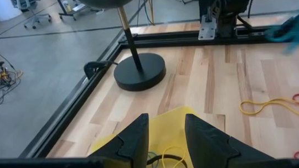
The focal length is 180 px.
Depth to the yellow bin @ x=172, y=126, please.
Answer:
34.7 cm.
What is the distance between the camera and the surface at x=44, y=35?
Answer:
I'd estimate 371.4 cm.
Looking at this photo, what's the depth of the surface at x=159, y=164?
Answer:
Its depth is about 31.1 cm.
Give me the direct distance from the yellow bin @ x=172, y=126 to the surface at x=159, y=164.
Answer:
Roughly 7.4 cm in a straight line.
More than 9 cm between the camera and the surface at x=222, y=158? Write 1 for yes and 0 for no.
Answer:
0
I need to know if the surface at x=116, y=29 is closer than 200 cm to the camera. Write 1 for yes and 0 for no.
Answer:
0
